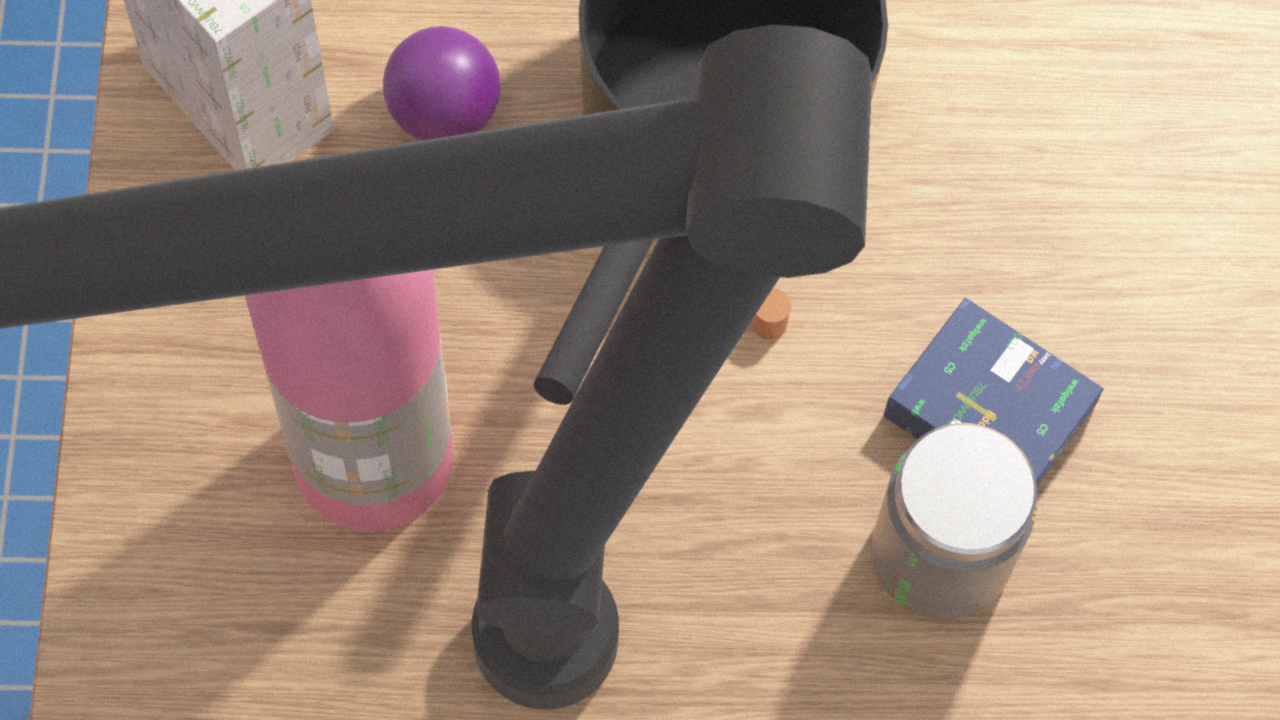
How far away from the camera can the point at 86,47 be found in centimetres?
255.4

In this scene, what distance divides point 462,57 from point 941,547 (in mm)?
391

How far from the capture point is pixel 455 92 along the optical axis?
1433mm

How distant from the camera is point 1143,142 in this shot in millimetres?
1498

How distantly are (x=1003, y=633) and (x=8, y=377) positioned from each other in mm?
1304

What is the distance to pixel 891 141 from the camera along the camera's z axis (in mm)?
1494

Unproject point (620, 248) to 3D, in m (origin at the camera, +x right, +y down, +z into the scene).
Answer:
(-0.010, -0.058, 1.342)

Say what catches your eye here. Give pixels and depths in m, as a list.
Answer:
- box [994,387]: 1.403 m
- cap [772,316]: 1.422 m

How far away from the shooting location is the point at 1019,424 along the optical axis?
54.93 inches

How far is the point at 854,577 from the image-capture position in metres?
1.39

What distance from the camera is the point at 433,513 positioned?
139.7cm

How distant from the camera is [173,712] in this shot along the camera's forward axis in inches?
53.13

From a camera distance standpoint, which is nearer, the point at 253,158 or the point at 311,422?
the point at 311,422

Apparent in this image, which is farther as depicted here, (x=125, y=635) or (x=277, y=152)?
(x=277, y=152)

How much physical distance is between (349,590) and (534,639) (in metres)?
0.13

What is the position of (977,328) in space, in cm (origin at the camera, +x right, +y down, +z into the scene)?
(18.5, -1.7, 141.7)

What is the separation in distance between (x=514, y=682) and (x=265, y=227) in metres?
0.48

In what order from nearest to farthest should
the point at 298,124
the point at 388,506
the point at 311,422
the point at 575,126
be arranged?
the point at 575,126 < the point at 311,422 < the point at 388,506 < the point at 298,124
